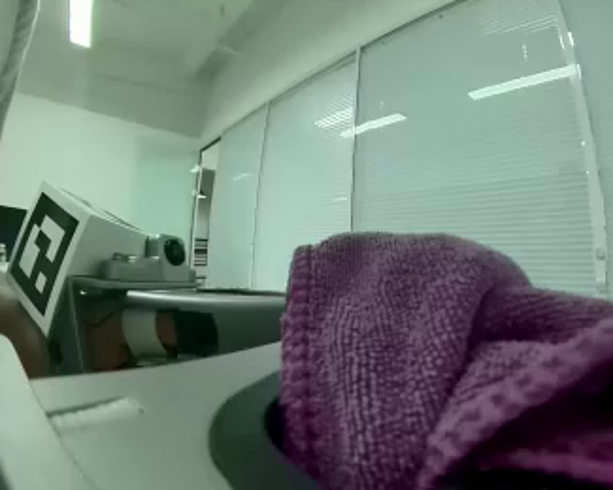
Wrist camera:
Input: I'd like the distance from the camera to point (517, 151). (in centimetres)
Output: 78.5
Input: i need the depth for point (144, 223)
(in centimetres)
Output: 370.5
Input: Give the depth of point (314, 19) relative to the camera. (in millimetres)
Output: 1852
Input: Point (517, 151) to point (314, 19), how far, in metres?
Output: 1.956
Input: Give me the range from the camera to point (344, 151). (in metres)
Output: 1.544
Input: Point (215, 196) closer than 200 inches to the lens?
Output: yes
